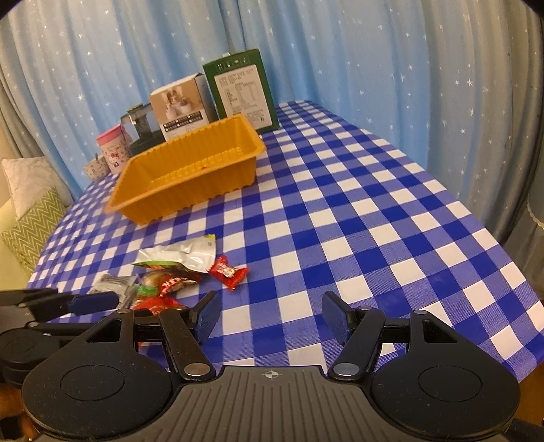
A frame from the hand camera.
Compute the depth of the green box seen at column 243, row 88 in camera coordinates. 48.8 centimetres, roughly.
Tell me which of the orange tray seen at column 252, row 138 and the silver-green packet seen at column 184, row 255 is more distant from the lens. The orange tray, by depth.
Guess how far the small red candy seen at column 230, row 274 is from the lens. That's 25.0 centimetres.
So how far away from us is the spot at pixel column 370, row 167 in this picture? About 36.1 centimetres.
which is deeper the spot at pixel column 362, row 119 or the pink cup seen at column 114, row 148 The spot at pixel column 362, row 119, it's more distant.
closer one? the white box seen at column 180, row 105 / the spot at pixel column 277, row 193 I'd say the spot at pixel column 277, row 193.
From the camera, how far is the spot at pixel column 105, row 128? Estimated at 91.3 centimetres.
